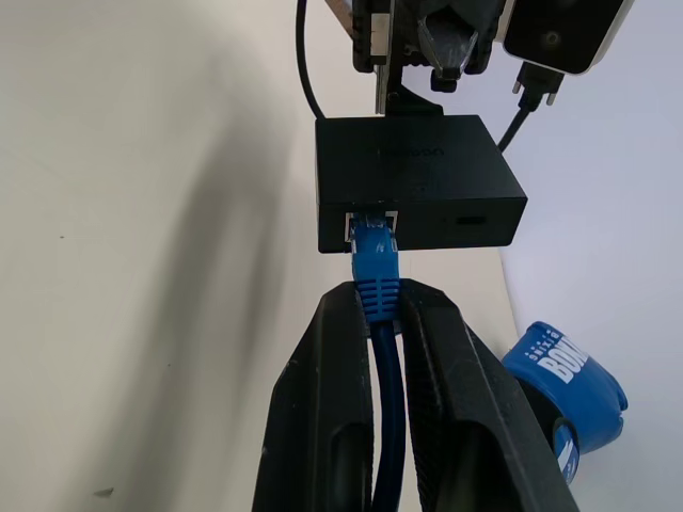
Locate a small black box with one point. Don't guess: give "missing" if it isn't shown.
(x=417, y=176)

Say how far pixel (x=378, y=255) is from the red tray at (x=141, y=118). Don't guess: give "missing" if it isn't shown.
missing

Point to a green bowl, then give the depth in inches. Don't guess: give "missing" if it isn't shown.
missing

